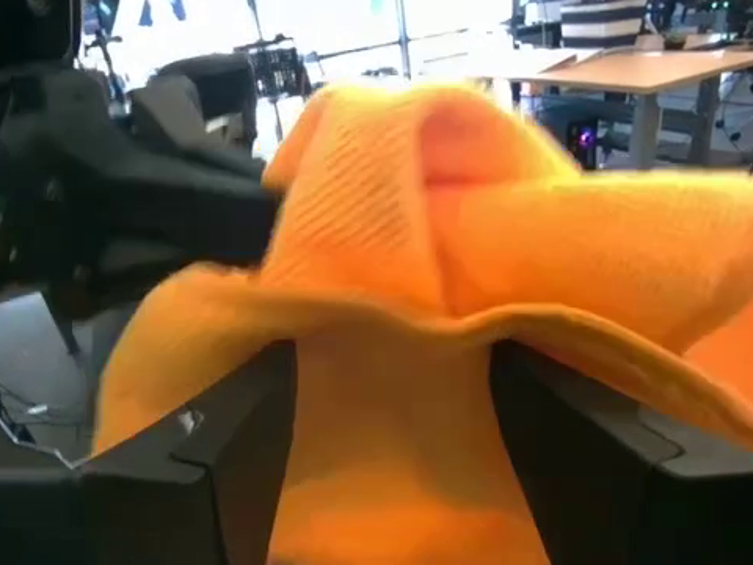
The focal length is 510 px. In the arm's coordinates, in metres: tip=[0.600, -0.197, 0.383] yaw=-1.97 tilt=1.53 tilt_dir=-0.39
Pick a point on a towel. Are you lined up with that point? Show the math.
Towel: pixel (487, 236)
Going straight down, the gripper lands at: (407, 365)
Gap right in the image ≈ 0.018 m
Gap up in the image ≈ 0.000 m
Image right, in the arm's axes = (cos(yaw), sin(yaw)) = (cos(-1.97), sin(-1.97)) = (-0.389, -0.921)
Image up, in the arm's axes = (-sin(yaw), cos(yaw)) = (0.921, -0.389)
Move = gap right × image right + gap up × image up = 0.018 × (-0.389, -0.921) + 0.000 × (0.921, -0.389) = (-0.007, -0.017) m
Target = tip + move = (0.600, -0.197) + (-0.007, -0.017) = (0.593, -0.214) m
Length of the move = √((-0.007)² + (-0.017)²) = 0.018 m
Lined up (within 0.02 m)? 0.018 < 0.02, so yes
